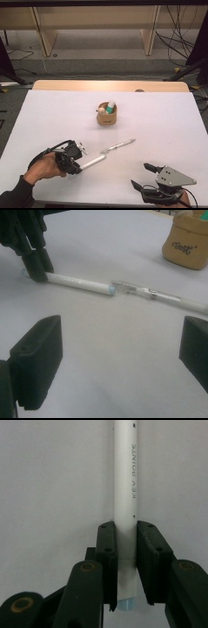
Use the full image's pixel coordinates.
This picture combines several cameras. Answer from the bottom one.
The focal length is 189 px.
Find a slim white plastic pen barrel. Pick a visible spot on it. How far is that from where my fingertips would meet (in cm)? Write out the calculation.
Where the fingertips would meet: at (126, 536), depth ≈ 11.4 cm
Slim white plastic pen barrel: at (126, 485), depth ≈ 8.7 cm
Forward = object depth − fingertip depth = 8.7 − 11.4 = -2.7 cm
Right of the fingertips ≈ -0.2 cm
Down from the fingertips ≈ -2.5 cm
Distance = √(forward² + right² + down²) = √((-2.7)² + (-0.2)² + (-2.5)²) = 3.7 cm
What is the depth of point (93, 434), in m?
0.11
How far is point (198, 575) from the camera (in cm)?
6.1
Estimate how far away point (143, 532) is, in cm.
8.4
